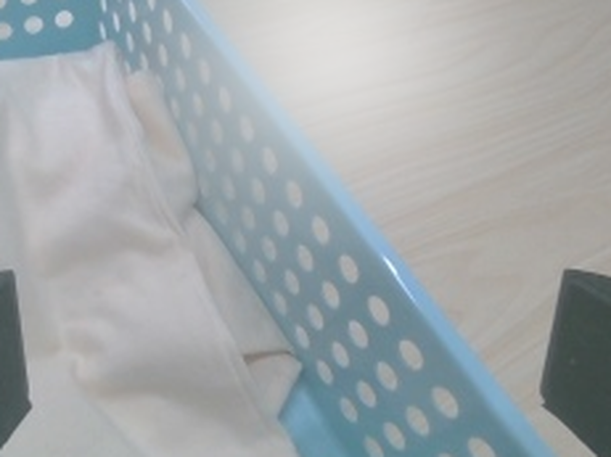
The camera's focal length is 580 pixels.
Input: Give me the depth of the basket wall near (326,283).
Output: 18.4 centimetres
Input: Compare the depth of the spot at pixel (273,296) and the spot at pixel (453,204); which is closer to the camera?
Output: the spot at pixel (273,296)
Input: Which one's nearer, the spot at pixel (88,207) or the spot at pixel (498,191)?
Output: the spot at pixel (88,207)
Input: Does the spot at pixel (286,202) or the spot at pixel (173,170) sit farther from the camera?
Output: the spot at pixel (173,170)
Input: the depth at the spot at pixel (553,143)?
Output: 34.9 centimetres
